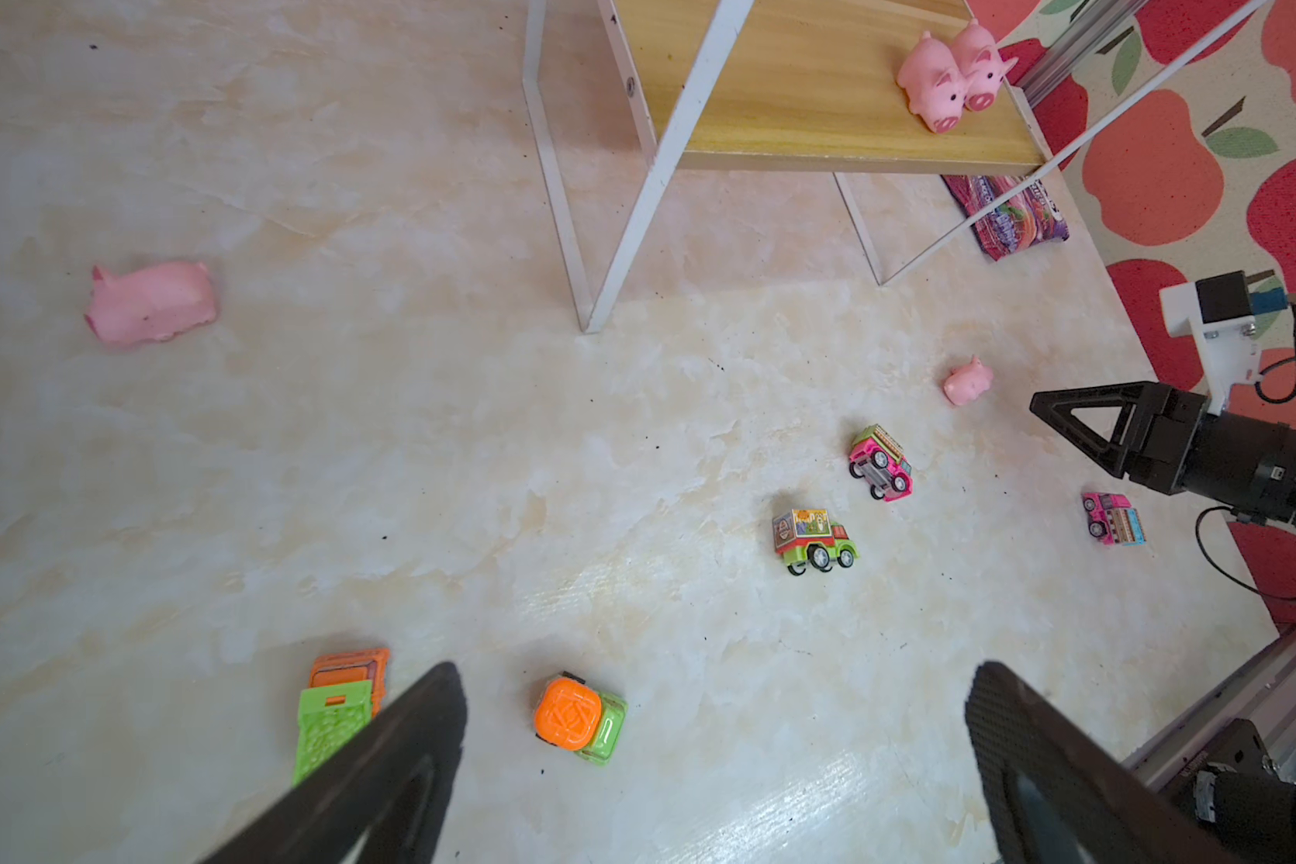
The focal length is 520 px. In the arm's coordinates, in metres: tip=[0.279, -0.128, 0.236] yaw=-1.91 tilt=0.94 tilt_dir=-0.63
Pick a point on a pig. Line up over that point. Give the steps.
Pig: at (154, 303)
Spot straight below the gripper: (561, 655)
Offset right in the picture ≈ -0.207 m
Offset up in the picture ≈ 0.144 m
Picture right, in the arm's axes = (cos(yaw), sin(yaw)) = (cos(-1.91), sin(-1.91)) = (-0.333, -0.943)
Picture up, in the arm's axes = (-sin(yaw), cos(yaw)) = (0.943, -0.333)
Move = offset right × picture right + offset up × picture up = -0.207 × (-0.333, -0.943) + 0.144 × (0.943, -0.333) = (0.205, 0.147) m
New position = tip + move = (0.279, -0.128) + (0.205, 0.147) = (0.484, 0.019) m
Length of the move = √(0.205² + 0.147²) = 0.252 m
Lined up before moving (within 0.02 m)? 0.252 ≥ 0.02, so no
